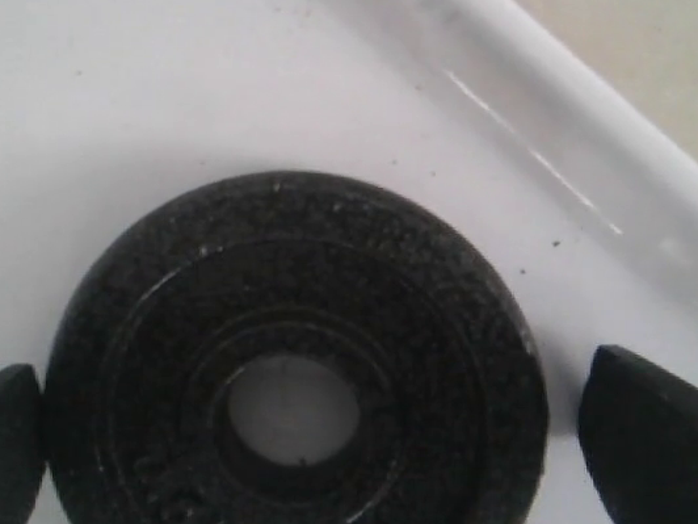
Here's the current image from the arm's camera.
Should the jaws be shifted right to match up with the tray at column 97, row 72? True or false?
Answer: False
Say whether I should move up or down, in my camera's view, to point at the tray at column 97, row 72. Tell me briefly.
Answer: Up, toward the tray at column 97, row 72.
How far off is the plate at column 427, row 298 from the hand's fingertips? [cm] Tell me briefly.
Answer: 2.9 centimeters.
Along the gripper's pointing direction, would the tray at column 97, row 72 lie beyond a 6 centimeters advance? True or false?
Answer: False
